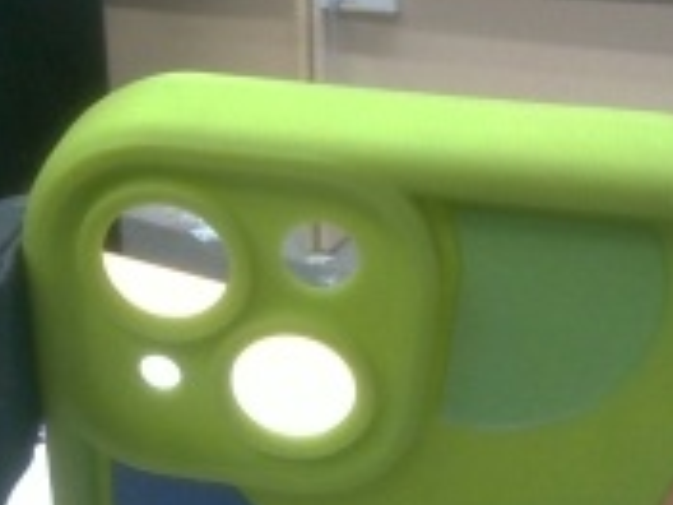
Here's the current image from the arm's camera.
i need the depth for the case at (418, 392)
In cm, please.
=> About 8.4 cm
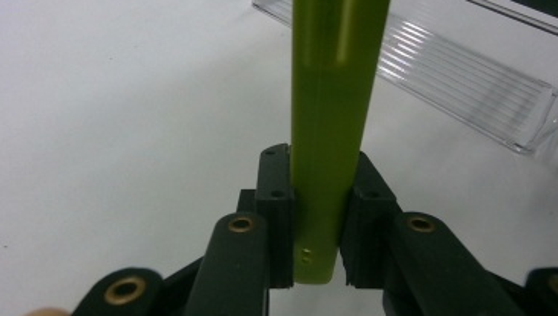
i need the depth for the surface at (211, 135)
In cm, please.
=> About 19.9 cm
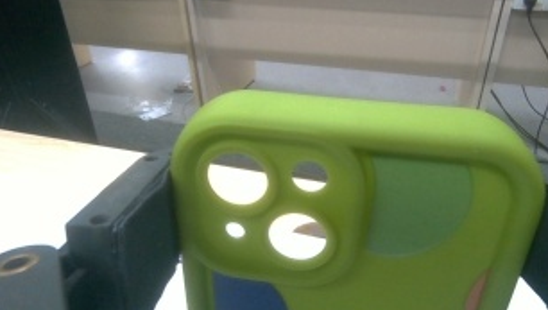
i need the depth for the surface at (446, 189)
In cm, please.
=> About 7.7 cm
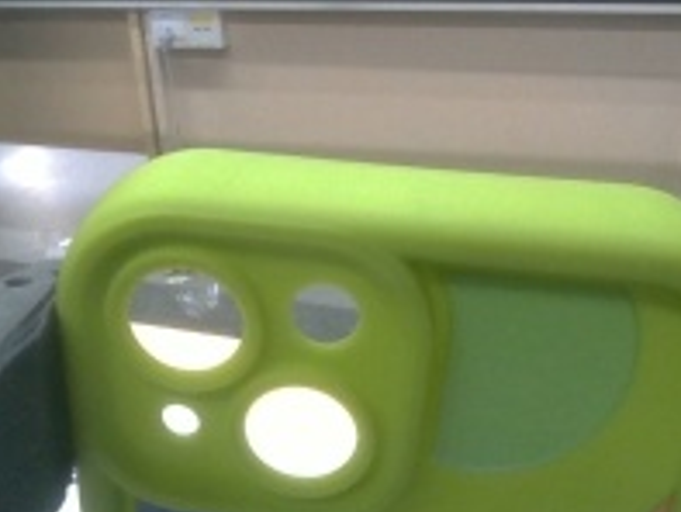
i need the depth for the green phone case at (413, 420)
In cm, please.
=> About 8.3 cm
